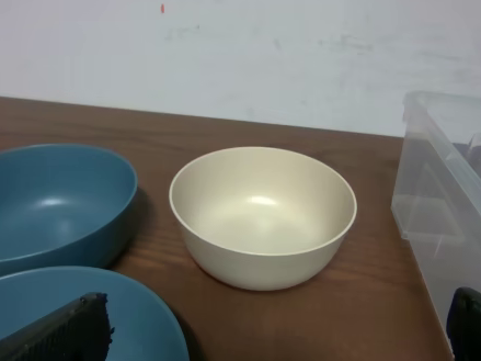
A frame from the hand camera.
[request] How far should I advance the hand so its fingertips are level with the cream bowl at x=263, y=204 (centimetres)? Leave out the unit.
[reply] 26.8
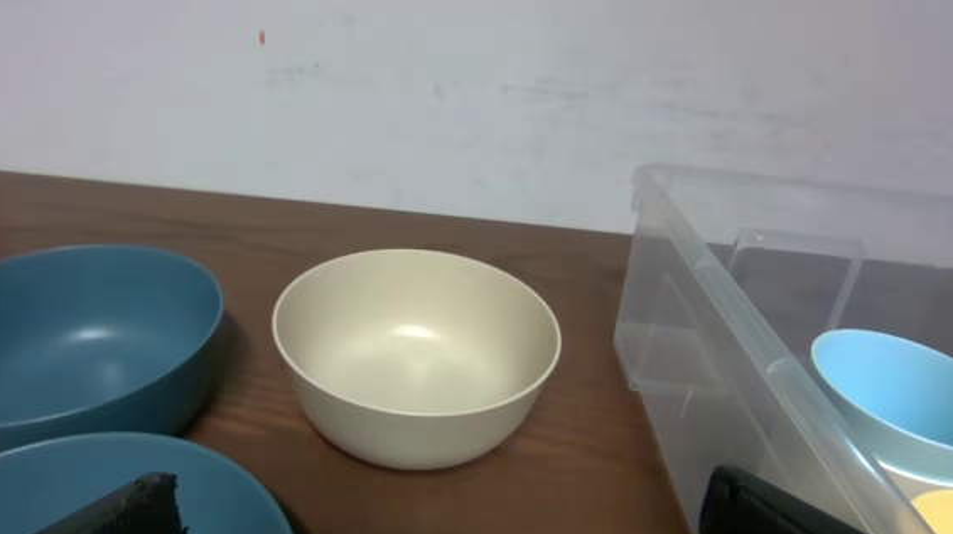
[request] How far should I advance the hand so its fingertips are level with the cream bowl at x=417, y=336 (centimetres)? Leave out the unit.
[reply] 26.9
